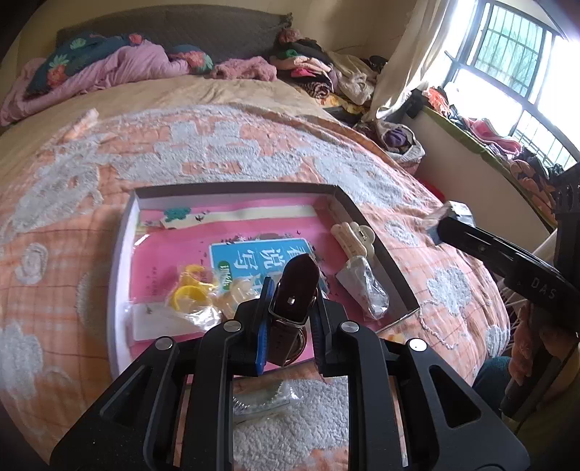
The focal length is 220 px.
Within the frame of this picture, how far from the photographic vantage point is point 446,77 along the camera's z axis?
1416 millimetres

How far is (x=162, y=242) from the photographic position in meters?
0.226

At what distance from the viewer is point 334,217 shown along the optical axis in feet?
1.113

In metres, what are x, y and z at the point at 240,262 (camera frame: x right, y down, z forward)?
(-0.053, 0.033, 0.236)

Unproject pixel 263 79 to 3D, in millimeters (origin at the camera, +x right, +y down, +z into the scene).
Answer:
(-160, -921, 1131)

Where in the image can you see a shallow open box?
[128,224]

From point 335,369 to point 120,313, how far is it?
182 mm

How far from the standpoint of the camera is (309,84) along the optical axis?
4.294ft

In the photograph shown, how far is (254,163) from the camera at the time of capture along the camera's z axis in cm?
39.8

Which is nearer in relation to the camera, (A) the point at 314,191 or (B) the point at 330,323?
(B) the point at 330,323

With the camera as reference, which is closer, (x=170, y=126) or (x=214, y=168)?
(x=214, y=168)

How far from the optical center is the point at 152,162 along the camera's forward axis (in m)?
0.325

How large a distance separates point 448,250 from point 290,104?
30.96 inches

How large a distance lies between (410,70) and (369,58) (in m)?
0.601

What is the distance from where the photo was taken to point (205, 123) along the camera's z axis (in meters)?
0.490

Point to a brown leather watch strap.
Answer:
(295, 290)

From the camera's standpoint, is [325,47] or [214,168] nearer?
[214,168]

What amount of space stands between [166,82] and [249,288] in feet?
3.977

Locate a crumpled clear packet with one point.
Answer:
[365, 290]

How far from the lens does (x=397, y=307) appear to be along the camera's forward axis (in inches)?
9.19

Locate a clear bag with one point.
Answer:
(188, 294)
